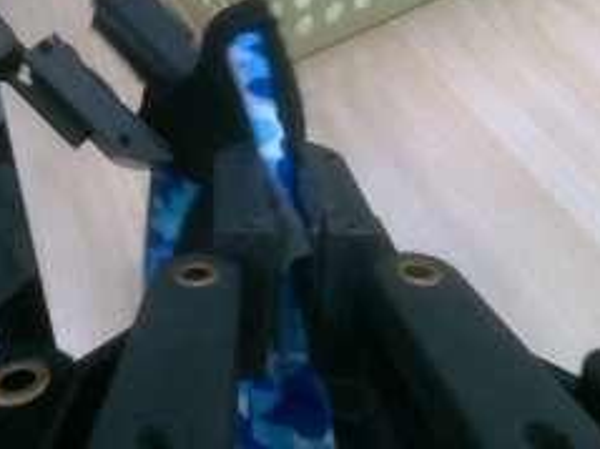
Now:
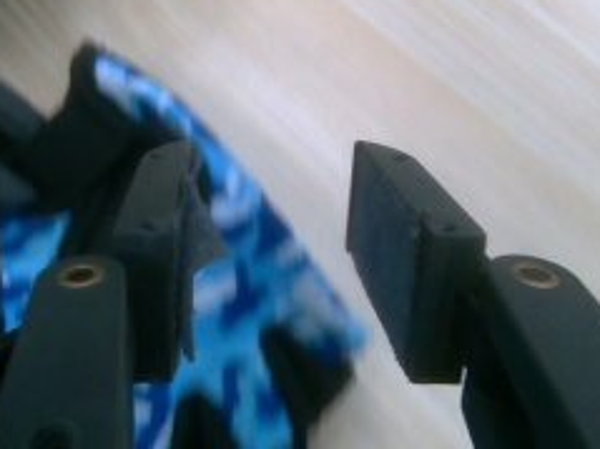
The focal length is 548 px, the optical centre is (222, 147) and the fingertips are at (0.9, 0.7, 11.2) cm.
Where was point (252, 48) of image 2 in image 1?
[418, 178]
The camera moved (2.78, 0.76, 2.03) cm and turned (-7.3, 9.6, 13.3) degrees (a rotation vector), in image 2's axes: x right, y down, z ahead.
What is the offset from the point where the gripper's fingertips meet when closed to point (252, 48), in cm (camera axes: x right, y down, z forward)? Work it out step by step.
Same point in image 1: (418, 178)
Lens distortion: small
Without the rotation = (418, 178) rotated by (7.3, -9.6, -13.3) degrees = (315, 75)
Parallax in x = 315 - 252 = 63 px
Pixels from centre = 315 - 222 = 93 px
Depth = (focal length * move right - pixels from centre * move ahead) / parallax = (548 * 2.78 - 93 * 2.03) / 63 = (1523.44 - 188.79) / 63 = 1334.65 / 63 = 21.2 cm
Right of the camera = (x - centre x) * depth / focal length = (252 - 222) * 21.2 / 548 = 1.2 cm
Down from the camera = (y - centre y) * depth / focal length = (48 - 147) * 21.2 / 548 = -3.8 cm
From the fingertips = (right, down, depth) - fingertips = (1.2, -3.8, 21.2) - (0.9, 0.7, 11.2) = (0.3, -4.5, 10.0) cm
Between the fingers? no
